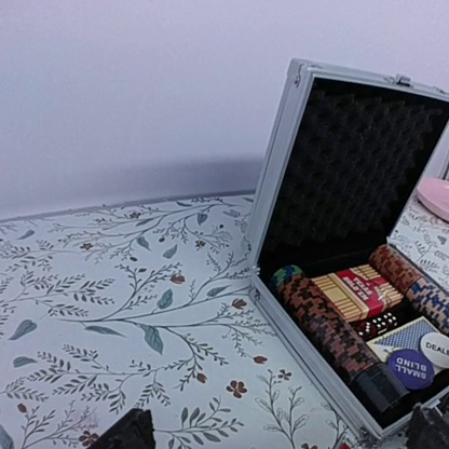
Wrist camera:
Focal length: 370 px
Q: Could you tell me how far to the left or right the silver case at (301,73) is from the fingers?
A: Right: 1.4 centimetres.
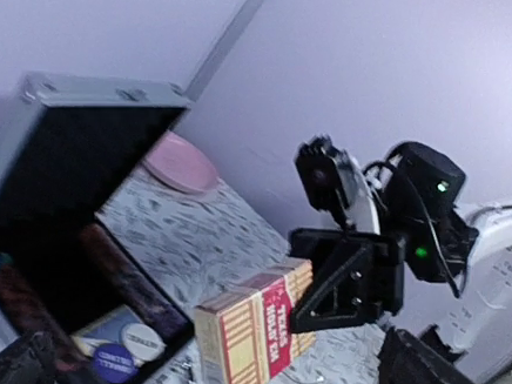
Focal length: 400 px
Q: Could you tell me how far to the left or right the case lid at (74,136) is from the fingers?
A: Left: 12.8 centimetres.
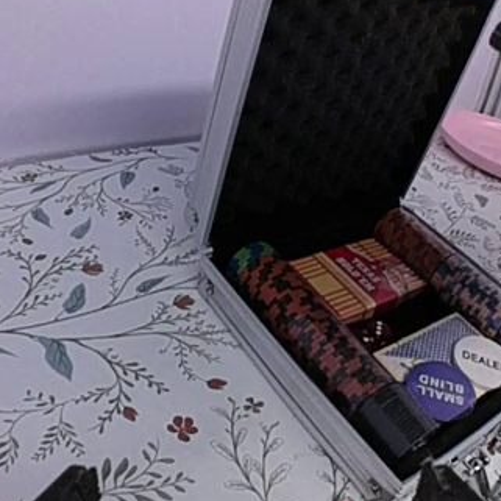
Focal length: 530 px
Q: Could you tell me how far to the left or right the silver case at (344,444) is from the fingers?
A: Right: 4.5 centimetres.
